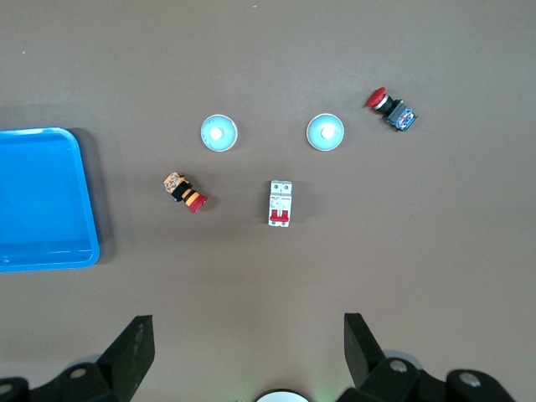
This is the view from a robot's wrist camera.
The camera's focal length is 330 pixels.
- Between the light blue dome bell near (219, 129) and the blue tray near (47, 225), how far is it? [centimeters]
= 39.8
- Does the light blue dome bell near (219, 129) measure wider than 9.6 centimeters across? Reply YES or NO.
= NO
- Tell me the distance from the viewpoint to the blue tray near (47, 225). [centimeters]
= 62.7
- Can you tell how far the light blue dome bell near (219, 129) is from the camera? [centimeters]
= 53.7
